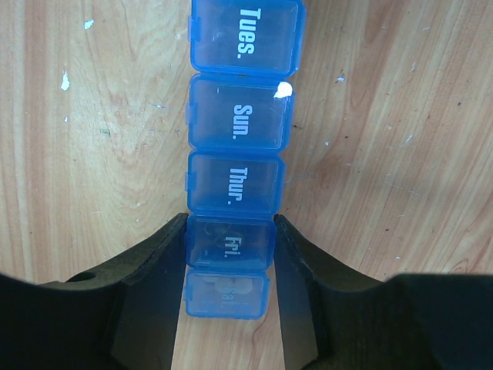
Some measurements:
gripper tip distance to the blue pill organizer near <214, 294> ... 35mm.
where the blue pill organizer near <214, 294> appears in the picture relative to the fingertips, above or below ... Below.
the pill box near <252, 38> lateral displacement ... 9mm right.
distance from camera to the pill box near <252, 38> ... 104mm.
